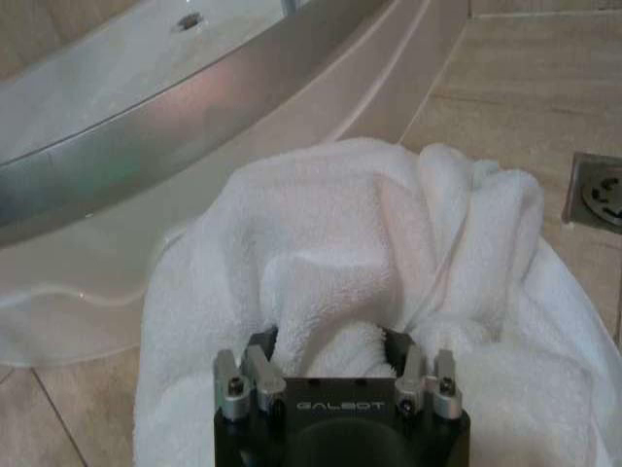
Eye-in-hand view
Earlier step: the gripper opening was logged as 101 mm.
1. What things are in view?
A white towel, a black and silver gripper, a white tub or shower base with a metallic rim, a floor drain and floor tiles are in view.
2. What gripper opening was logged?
101 mm
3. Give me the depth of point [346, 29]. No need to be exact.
0.39 metres
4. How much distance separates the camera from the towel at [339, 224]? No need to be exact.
0.22 metres
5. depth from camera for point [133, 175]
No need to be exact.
0.34 metres
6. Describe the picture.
A robot gripper is at a bunched-up white towel on a tiled bathroom floor, beside a curved white tub or shower base.
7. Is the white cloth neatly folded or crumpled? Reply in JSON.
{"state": "crumpled"}
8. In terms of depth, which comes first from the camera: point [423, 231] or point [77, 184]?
point [423, 231]
